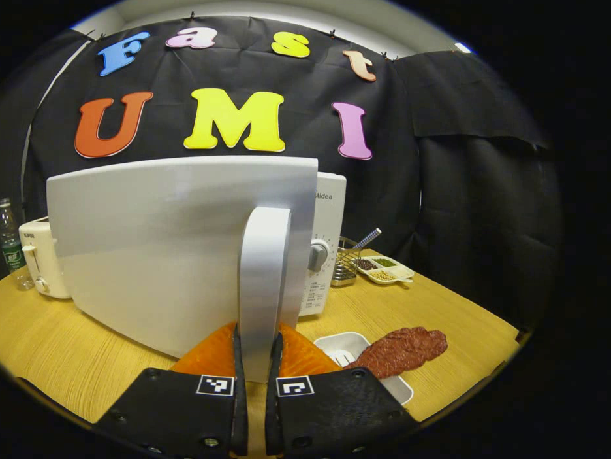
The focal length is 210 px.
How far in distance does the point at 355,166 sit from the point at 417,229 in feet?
1.511

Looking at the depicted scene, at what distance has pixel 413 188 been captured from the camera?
857 millimetres

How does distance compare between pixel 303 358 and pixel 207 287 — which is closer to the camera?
pixel 303 358

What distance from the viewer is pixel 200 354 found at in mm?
72

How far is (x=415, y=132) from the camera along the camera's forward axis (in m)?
0.819

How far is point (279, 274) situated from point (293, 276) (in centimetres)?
3.4

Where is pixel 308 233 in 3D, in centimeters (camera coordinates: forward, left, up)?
(11.3, -0.2, -0.2)

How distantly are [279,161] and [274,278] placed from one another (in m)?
0.064

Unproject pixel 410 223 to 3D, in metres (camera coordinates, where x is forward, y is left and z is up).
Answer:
(0.885, -0.492, 0.030)

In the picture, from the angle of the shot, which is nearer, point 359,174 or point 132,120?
point 132,120

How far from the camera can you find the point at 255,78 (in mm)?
561

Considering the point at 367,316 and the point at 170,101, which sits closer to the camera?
the point at 367,316

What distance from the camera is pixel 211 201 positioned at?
9.9cm

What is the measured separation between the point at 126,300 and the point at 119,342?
142mm

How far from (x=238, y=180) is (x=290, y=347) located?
10.0 centimetres

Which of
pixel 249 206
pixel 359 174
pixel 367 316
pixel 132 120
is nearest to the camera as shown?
pixel 249 206

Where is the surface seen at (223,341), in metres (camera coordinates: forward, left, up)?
(0.087, 0.039, -0.066)

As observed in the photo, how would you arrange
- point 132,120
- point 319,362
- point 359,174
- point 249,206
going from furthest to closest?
point 359,174 > point 132,120 > point 249,206 > point 319,362

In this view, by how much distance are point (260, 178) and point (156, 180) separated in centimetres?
5.8

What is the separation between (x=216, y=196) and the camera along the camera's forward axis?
9.8cm

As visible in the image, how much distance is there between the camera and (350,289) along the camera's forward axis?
1.388 feet

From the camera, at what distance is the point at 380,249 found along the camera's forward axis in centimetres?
85.5

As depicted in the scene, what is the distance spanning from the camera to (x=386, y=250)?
34.17 inches
